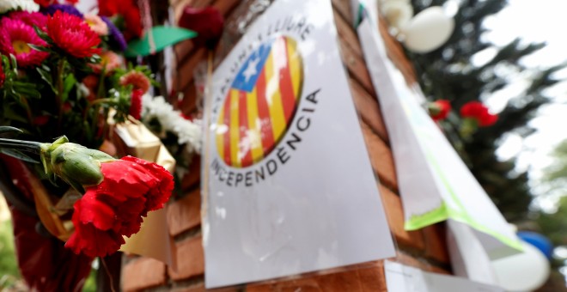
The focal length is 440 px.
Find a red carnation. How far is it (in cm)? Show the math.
Location: (118, 204)
Endpoints: (73, 251), (157, 165)
Apparent size = √((157 - 73)² + (251 - 165)²) = 120 px
Actual size ≈ 6.5 cm
Depth = focal length × actual size / apparent size = 440 × 6.5 / 120 = 23.8 cm
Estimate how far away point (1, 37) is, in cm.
35.0
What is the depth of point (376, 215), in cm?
34.1
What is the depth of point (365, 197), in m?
0.349
